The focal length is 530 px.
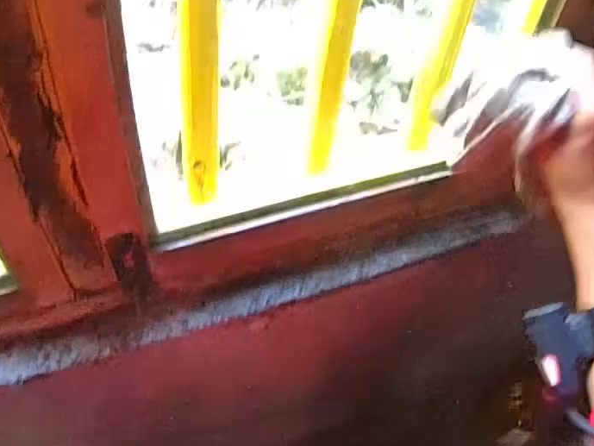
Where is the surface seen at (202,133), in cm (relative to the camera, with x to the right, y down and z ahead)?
(-7.4, -6.9, 40.4)

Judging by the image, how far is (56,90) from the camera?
0.893ft

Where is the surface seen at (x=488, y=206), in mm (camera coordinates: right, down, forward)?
(205, -18, 544)

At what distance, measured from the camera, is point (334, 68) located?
0.41 meters

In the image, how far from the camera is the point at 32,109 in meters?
0.27

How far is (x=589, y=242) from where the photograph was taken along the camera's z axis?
1.099 feet

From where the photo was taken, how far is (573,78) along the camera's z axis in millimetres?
321

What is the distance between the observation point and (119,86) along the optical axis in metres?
0.29

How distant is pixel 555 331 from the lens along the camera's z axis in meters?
0.34

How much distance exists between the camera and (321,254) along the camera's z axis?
1.615 feet

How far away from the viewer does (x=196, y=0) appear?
0.32 m
